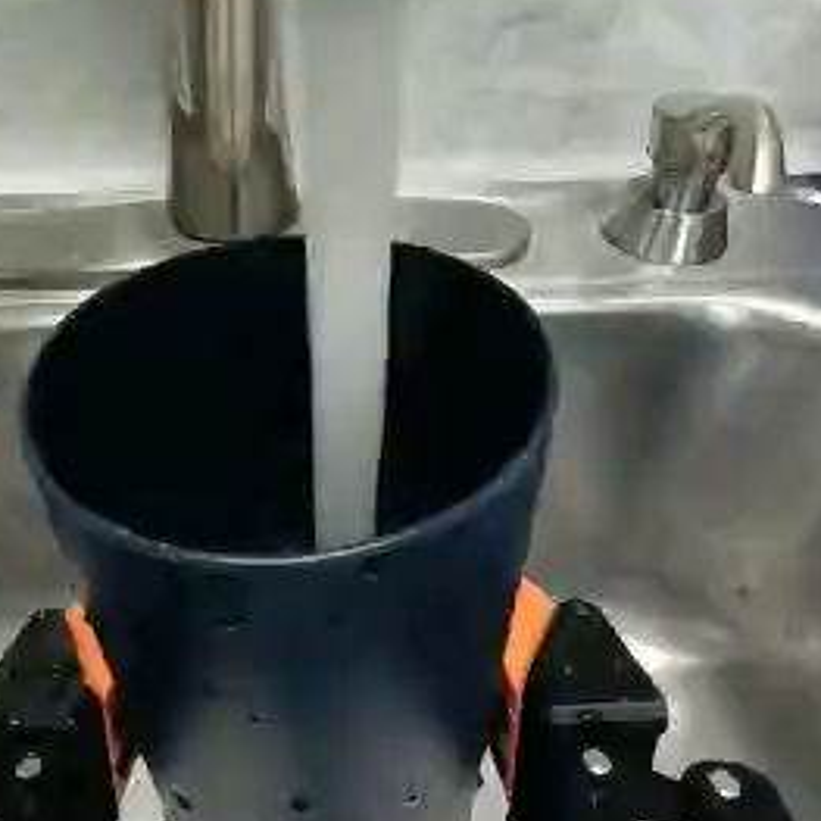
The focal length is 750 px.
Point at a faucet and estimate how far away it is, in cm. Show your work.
Pixel: (710, 142)
Opposite edges: (667, 265), (739, 98)
Span in pixels = sqrt((739 - 667)^2 + (265 - 98)^2) = 182 px
Physical span: about 6.9 cm
Depth = focal length * physical span / span in pixels = 750 * 6.9 / 182 = 28.4 cm
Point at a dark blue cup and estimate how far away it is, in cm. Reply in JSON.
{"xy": [310, 691], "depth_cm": 8.7}
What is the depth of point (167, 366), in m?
0.124
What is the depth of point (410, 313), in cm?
12.2
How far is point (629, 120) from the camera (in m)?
0.378
